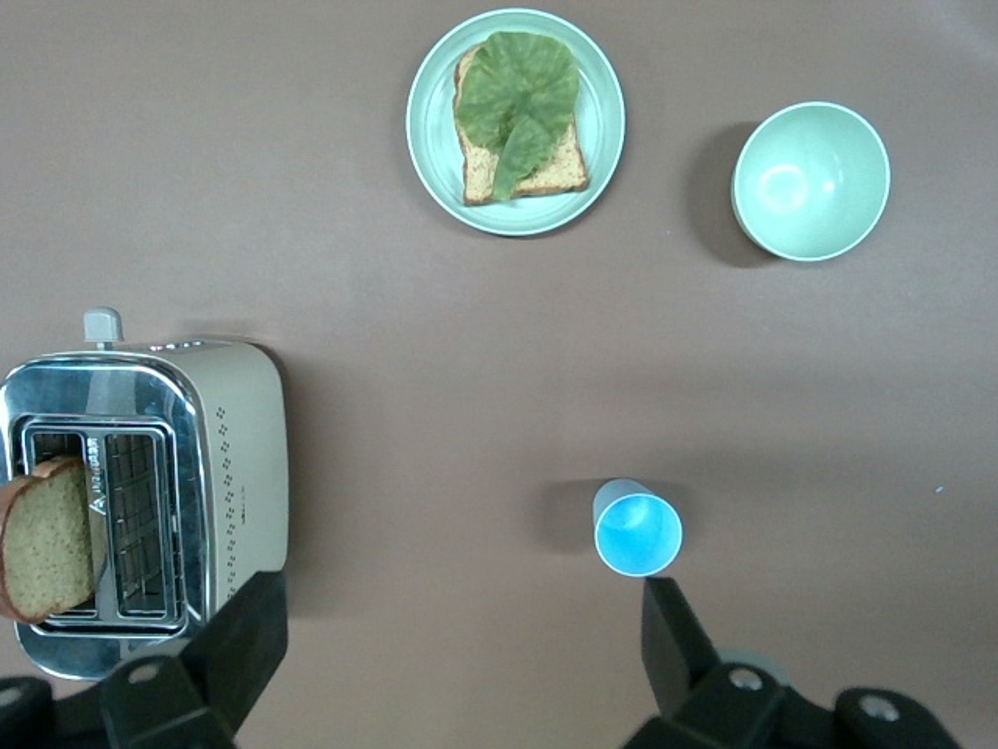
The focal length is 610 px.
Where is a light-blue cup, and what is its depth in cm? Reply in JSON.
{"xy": [640, 529], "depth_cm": 58.1}
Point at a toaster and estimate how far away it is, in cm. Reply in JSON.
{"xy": [175, 425], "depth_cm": 42.9}
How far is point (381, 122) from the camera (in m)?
0.569
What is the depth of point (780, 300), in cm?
58.7
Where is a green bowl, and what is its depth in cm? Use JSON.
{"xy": [813, 170], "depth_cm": 55.8}
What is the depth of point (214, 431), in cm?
45.0
